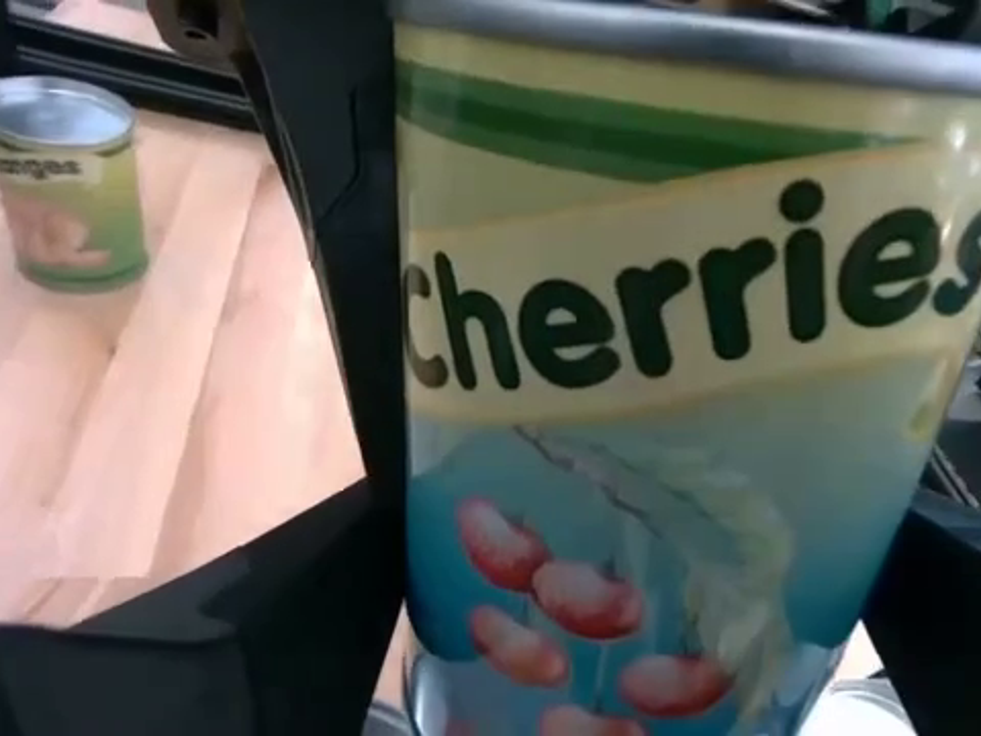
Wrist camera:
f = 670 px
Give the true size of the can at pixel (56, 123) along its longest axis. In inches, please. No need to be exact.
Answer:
5 inches.
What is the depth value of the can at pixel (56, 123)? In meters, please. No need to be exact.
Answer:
0.34 meters.
